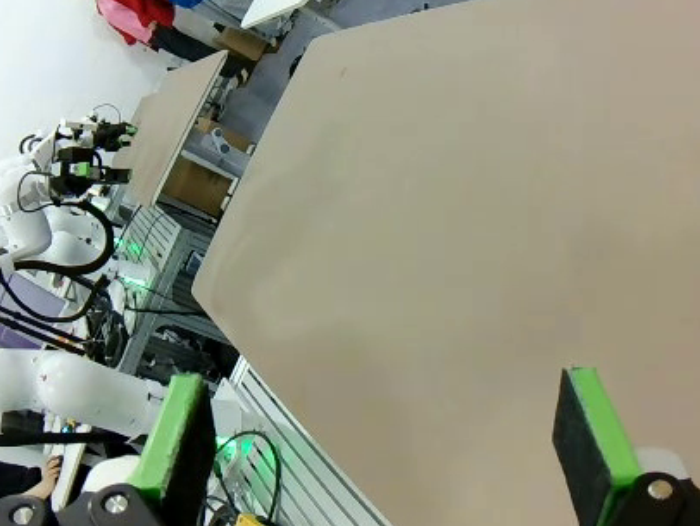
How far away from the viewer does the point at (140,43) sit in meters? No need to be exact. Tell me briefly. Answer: About 4.3 m from the camera.
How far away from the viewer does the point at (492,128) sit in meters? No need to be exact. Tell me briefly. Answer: About 0.7 m from the camera.
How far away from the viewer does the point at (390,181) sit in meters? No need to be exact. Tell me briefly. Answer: About 0.8 m from the camera.
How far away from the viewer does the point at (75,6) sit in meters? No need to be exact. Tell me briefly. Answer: About 4.0 m from the camera.
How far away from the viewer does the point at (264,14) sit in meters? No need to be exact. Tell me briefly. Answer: About 1.8 m from the camera.
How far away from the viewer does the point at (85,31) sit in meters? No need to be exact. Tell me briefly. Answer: About 4.1 m from the camera.
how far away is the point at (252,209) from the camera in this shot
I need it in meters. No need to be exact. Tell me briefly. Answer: Depth: 1.2 m.
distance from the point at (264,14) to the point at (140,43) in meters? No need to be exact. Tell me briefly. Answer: About 3.0 m.
